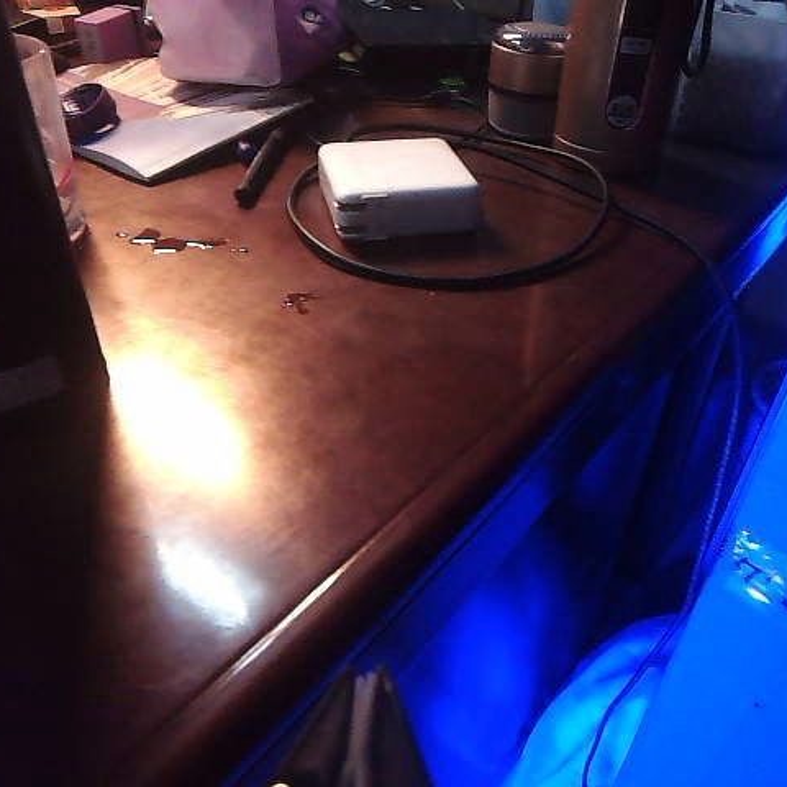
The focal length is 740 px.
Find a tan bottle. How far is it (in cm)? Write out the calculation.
Location: (617, 84)
Edge pixels: (563, 68), (674, 90)
Apparent size = √((674 - 563)² + (90 - 68)²) = 113 px
Physical size ≈ 7.0 cm
Depth = focal length · physical size / apparent size = 740 · 7.0 / 113 = 45.8 cm
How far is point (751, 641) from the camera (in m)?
0.44
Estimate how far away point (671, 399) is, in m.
0.76
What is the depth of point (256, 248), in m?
0.39
